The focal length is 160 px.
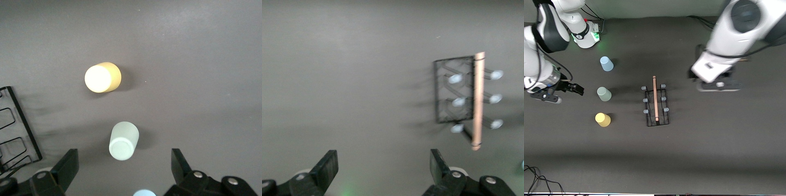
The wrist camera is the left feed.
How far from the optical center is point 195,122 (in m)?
0.424

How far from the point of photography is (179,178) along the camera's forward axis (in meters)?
0.123

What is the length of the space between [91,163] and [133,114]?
7.64 inches

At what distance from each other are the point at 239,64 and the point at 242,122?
15.5 cm

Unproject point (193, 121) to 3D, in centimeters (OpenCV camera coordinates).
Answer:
(16.3, 6.3, 42.3)

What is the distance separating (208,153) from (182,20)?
0.360 meters

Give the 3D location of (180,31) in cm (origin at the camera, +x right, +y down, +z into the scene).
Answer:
(11.8, -16.4, 38.1)

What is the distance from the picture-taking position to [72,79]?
1.362 ft

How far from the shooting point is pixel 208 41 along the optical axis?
383mm

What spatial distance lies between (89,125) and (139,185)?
23.4 cm

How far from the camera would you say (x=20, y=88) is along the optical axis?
16.75 inches

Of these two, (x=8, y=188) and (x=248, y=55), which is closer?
(x=8, y=188)

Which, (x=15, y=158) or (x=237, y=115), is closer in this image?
(x=237, y=115)

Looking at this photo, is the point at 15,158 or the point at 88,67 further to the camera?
the point at 15,158

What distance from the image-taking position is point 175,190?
0.084 metres

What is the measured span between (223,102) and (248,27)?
189 mm

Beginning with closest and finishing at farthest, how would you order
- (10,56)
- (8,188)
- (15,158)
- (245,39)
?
(8,188) < (245,39) < (10,56) < (15,158)

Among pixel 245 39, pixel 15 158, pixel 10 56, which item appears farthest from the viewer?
pixel 15 158

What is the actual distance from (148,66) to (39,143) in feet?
1.241

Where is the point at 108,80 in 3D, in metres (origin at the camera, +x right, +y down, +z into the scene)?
(-0.047, -0.038, 0.328)

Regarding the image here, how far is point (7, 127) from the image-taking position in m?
0.448

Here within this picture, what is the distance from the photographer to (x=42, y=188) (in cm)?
9.0

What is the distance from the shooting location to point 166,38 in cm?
38.6
